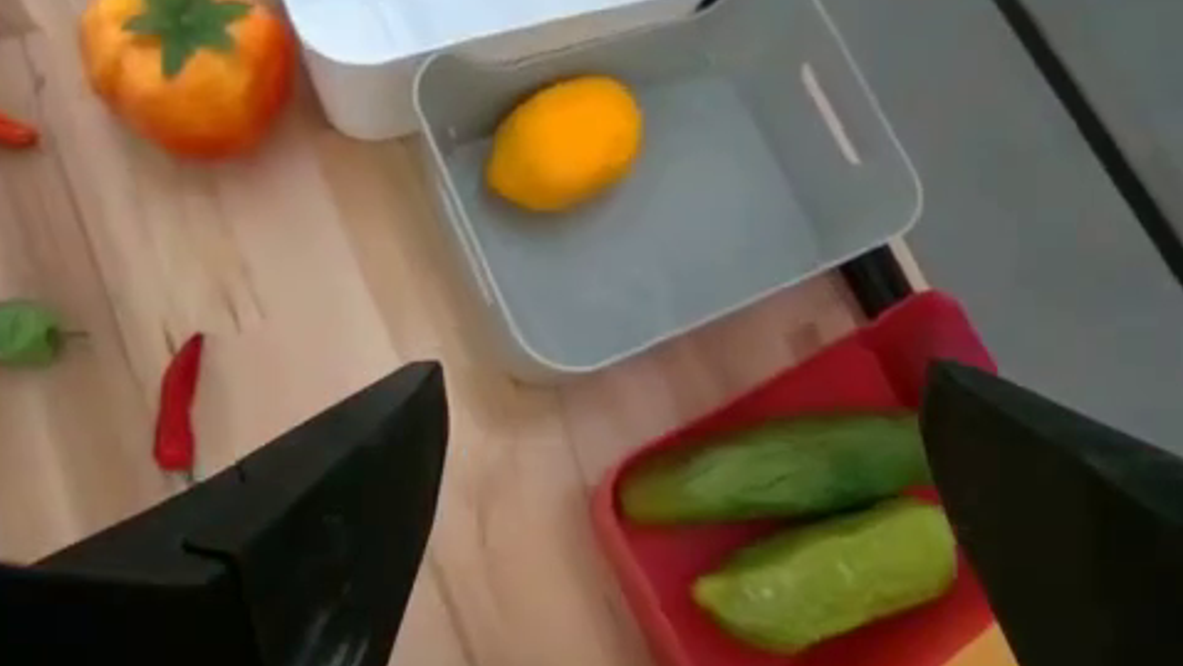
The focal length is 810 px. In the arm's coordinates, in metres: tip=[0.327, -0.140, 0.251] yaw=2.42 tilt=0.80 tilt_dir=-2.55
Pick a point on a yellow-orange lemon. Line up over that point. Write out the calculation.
Yellow-orange lemon: pixel (560, 142)
Where the gripper would land: (479, 538)
Offset right in the image ≈ 0.018 m
Offset up in the image ≈ 0.160 m
Image right, in the arm's axes = (cos(yaw), sin(yaw)) = (cos(2.42), sin(2.42)) = (-0.751, 0.661)
Image up, in the arm's axes = (-sin(yaw), cos(yaw)) = (-0.661, -0.751)
Move = offset right × image right + offset up × image up = 0.018 × (-0.751, 0.661) + 0.160 × (-0.661, -0.751) = (-0.119, -0.108) m
Target = tip + move = (0.327, -0.140) + (-0.119, -0.108) = (0.208, -0.248) m
Length of the move = √((-0.119)² + (-0.108)²) = 0.161 m
Lined up to begin with (within 0.02 m)? 0.161 ≥ 0.02, so no
